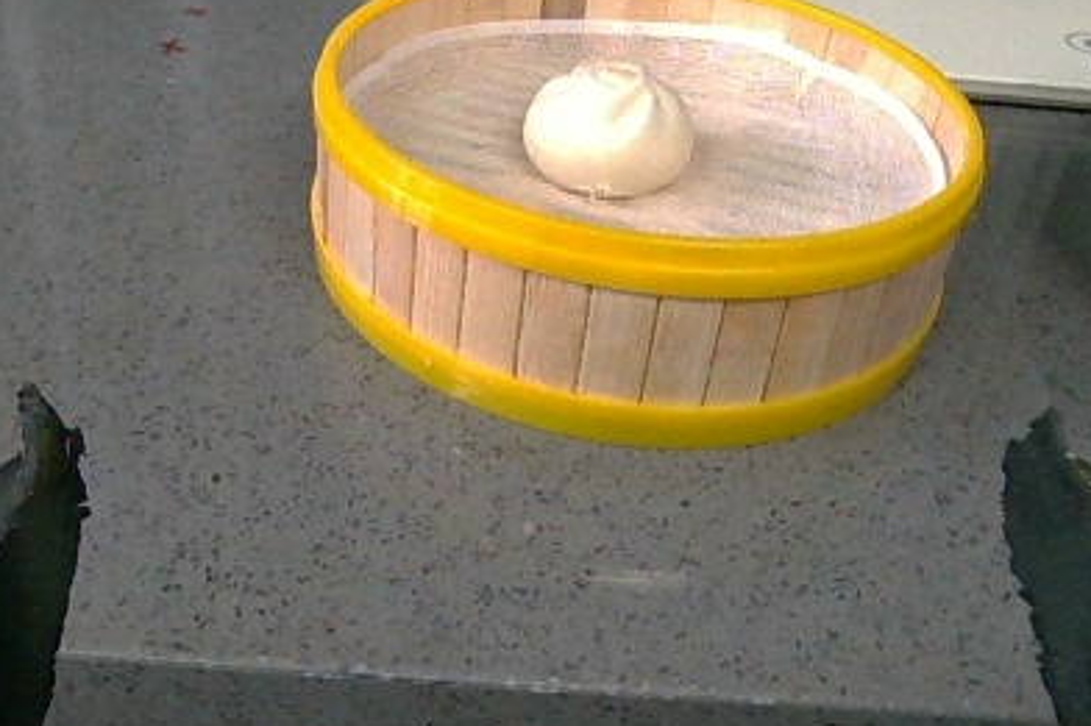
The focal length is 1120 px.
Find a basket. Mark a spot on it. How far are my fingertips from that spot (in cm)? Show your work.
Where the fingertips would meet: pixel (529, 479), depth ≈ 10.2 cm
Basket: pixel (566, 326), depth ≈ 29.7 cm
Ahead = object depth - fingertip depth = 29.7 - 10.2 = 19.5 cm
Right of the fingertips ≈ 2.7 cm
Down from the fingertips ≈ 0.0 cm
Total distance = sqrt(ahead^2 + right^2 + down^2) = sqrt(19.5^2 + 2.7^2 + 0.0^2) = 19.7 cm
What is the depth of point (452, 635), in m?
0.26
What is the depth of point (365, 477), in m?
0.30
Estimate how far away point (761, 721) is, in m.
0.25
